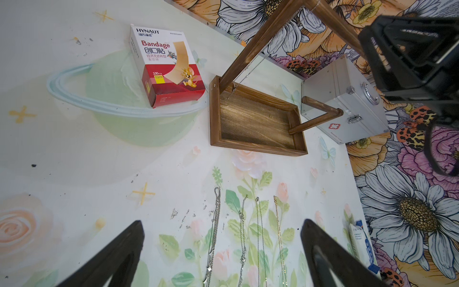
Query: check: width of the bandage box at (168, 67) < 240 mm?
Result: yes
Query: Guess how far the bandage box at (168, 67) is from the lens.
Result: 303 mm
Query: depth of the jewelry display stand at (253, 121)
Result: 442 mm
